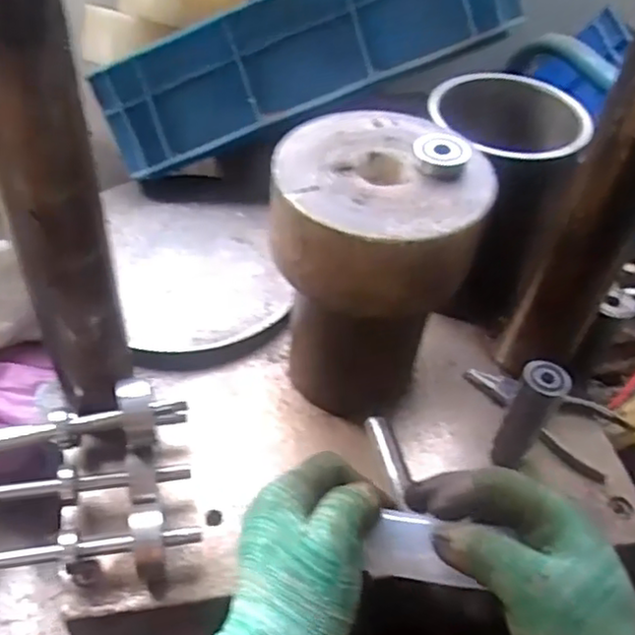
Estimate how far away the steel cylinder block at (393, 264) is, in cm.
53.5
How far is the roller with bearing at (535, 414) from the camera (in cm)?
53.7
